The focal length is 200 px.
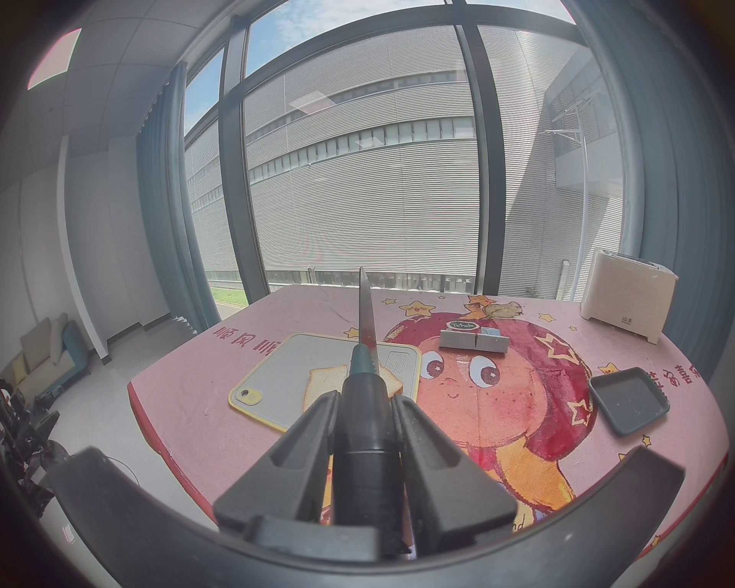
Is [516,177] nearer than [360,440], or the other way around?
[360,440]

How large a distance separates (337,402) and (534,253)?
39.46 inches

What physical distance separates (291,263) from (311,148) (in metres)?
0.714

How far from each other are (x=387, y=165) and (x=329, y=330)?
816 millimetres

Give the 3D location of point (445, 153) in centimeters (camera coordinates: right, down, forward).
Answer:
(33.9, -61.0, 71.7)

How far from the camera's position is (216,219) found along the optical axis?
4.419 ft

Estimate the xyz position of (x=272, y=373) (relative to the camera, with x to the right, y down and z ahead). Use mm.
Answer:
(-151, 125, 287)

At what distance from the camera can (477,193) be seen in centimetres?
73.3

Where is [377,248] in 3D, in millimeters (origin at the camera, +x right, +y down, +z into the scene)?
(54, -238, 1009)

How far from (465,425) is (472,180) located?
0.893 m

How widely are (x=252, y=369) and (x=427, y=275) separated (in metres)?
0.858

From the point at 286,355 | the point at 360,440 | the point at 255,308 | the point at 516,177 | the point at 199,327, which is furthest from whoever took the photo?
the point at 199,327

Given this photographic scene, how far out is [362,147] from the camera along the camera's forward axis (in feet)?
2.725

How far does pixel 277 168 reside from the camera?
1.033 metres

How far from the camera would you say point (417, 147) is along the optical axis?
2.467 ft

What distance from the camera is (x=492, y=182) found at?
1.885 feet

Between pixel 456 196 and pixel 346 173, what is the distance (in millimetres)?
546

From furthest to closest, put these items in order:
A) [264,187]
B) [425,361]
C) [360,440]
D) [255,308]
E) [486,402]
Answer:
[264,187]
[255,308]
[425,361]
[486,402]
[360,440]

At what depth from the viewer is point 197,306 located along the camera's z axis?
148.2 centimetres

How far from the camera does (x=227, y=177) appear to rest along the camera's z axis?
1005 mm

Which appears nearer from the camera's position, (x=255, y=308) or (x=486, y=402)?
(x=486, y=402)

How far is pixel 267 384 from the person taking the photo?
264mm

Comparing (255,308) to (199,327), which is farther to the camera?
(199,327)
